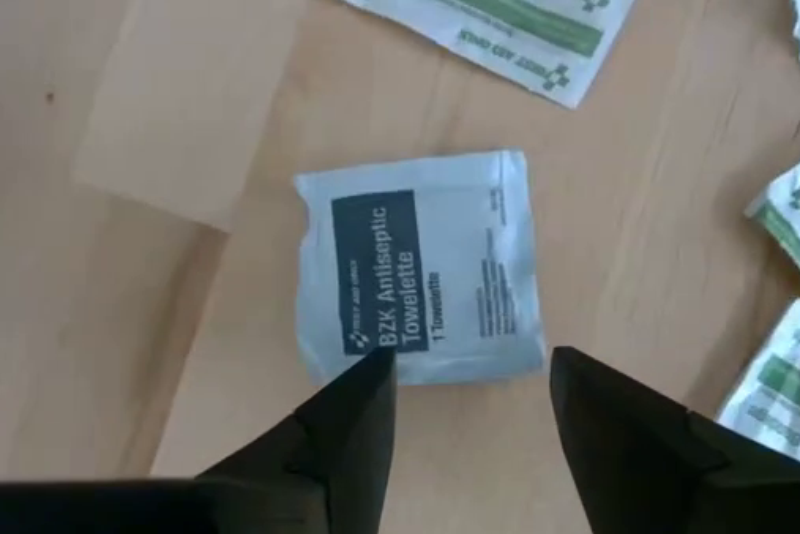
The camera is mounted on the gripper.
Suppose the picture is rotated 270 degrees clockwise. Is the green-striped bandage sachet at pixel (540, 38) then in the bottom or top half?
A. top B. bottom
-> A.
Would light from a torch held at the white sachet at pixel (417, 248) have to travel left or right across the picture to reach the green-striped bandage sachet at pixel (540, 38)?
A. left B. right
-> B.
